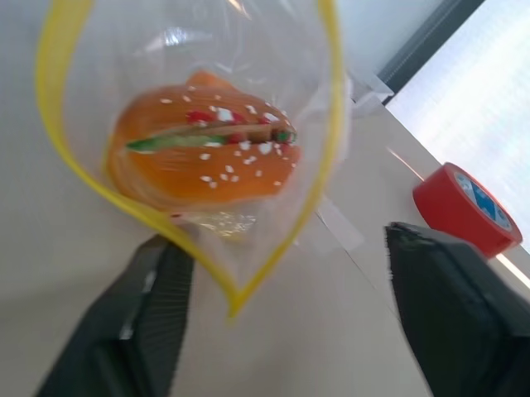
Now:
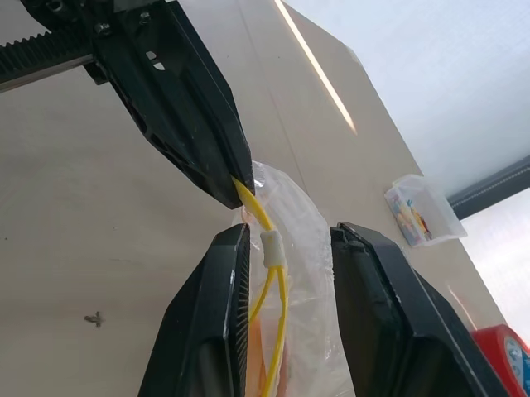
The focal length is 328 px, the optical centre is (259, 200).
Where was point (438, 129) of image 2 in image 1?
[343, 20]
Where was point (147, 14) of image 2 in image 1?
out of view
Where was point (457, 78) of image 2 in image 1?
out of view
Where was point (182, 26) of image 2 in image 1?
moved
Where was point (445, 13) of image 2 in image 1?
out of view
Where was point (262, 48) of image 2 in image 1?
out of view
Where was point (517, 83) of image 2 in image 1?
out of view
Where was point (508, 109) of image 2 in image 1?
out of view
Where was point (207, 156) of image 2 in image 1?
moved
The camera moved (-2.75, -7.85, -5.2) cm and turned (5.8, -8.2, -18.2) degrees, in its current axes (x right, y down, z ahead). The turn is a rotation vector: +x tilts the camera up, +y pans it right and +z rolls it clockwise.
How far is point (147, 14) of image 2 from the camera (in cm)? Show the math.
In image 1: out of view, so can't triangulate
Estimated depth ≈ 11.3 cm
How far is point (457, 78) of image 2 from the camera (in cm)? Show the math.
In image 1: out of view, so can't triangulate
Estimated depth ≈ 83.4 cm
